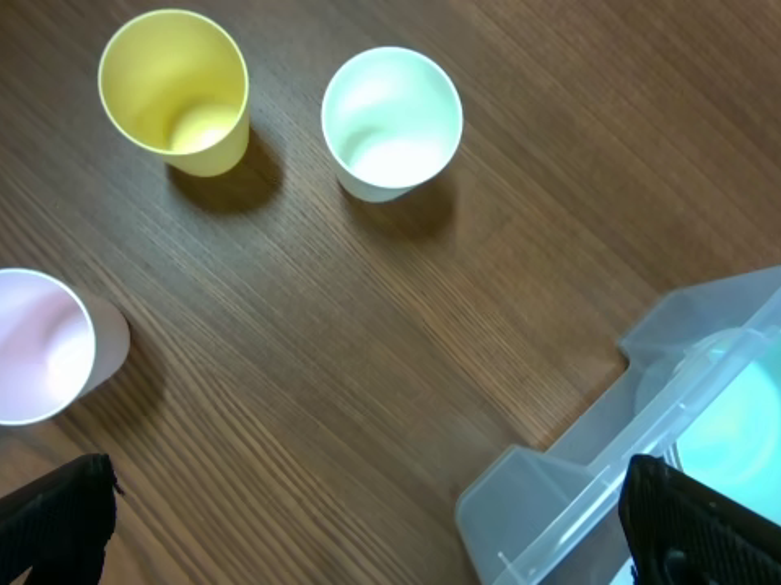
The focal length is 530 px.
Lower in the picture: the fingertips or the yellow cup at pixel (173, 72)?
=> the fingertips
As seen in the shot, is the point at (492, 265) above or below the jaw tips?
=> above
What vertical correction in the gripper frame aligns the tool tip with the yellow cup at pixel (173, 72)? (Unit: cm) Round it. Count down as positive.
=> -5
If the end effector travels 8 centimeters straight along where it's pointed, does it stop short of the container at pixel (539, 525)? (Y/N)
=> Y
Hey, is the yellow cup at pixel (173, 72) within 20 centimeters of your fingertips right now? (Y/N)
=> N
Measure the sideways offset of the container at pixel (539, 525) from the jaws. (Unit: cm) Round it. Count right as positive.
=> 8
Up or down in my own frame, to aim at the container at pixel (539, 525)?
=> down
